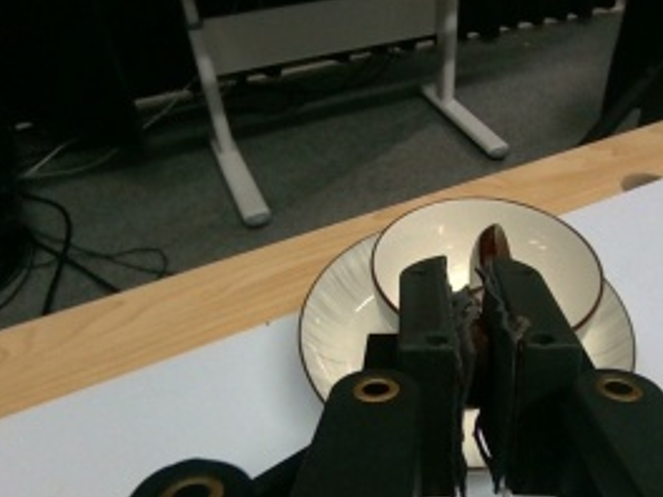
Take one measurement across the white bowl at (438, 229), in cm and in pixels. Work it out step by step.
True size ≈ 11.4 cm
Edge pixels: (376, 246), (600, 268)
Apparent size = sqrt((600 - 376)^2 + (268 - 246)^2) = 225 px
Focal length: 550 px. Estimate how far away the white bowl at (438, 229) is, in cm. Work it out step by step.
Depth = focal length * true size / apparent size = 550 * 11.4 / 225 = 27.9 cm
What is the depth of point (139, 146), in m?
1.510
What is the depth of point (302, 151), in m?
1.640
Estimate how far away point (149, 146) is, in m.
1.659
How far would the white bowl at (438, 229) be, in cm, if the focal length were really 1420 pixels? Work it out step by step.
Depth = focal length * true size / apparent size = 1420 * 11.4 / 225 = 71.9 cm
